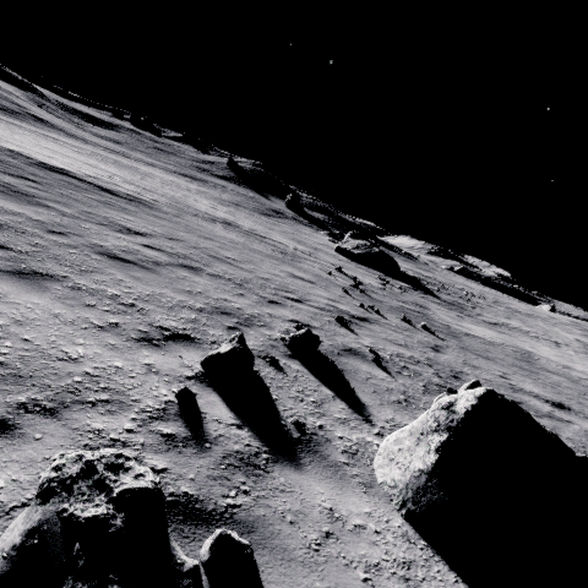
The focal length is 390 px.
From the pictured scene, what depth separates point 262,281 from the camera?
10.8 metres

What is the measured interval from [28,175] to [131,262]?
22.9 ft

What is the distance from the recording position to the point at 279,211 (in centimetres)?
5841

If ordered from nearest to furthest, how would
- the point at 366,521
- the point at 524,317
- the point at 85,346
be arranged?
the point at 366,521, the point at 85,346, the point at 524,317

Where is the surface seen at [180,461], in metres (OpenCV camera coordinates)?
(-0.90, 1.30, 3.05)

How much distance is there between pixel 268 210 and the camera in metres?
53.7

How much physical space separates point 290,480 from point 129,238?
7576 millimetres

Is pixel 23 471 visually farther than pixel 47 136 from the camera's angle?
No

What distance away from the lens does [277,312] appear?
8.44 meters

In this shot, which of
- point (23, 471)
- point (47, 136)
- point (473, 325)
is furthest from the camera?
point (47, 136)

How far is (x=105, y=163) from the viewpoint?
25139 mm

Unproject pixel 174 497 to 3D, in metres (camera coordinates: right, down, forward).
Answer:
(-0.83, 1.39, 2.70)

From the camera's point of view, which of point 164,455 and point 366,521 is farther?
point 366,521

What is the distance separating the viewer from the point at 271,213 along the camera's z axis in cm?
5001

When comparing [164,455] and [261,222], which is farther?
[261,222]

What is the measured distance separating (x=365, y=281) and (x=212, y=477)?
1909 centimetres

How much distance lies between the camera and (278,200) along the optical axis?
72.9m

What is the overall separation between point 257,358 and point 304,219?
56491 mm

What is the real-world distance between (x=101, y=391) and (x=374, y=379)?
484cm

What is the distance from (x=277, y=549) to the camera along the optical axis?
107 inches

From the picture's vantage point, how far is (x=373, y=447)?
15.5 ft

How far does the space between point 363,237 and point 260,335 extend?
114ft

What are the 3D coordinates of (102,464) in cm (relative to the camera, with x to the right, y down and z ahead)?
(-112, 99, 224)
